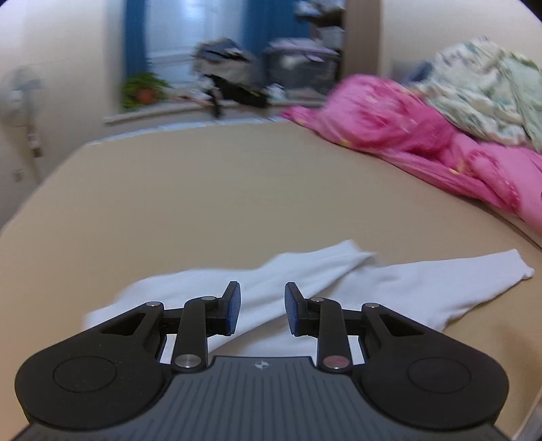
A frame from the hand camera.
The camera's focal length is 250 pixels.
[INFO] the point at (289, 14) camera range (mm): 1757
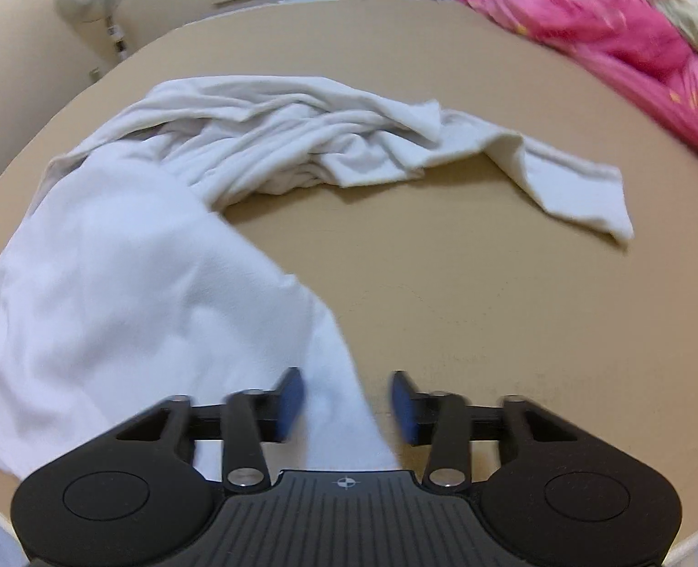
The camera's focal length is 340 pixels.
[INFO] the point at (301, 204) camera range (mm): 233
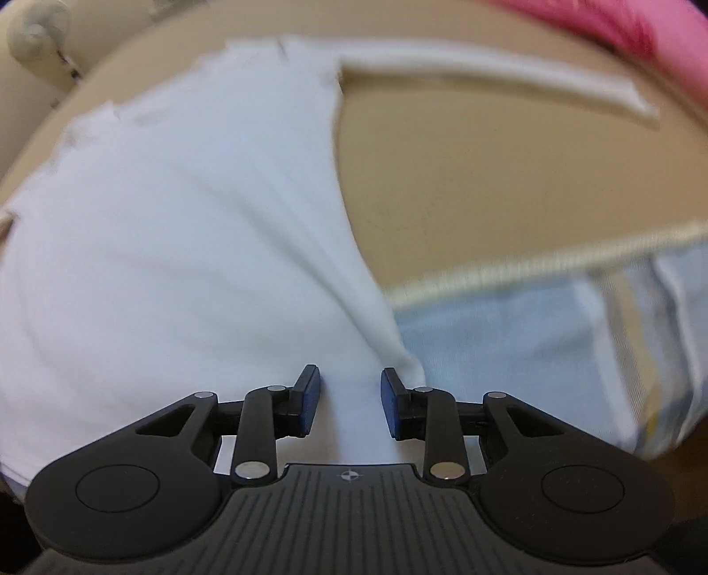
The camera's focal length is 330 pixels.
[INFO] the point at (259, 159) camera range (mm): 226
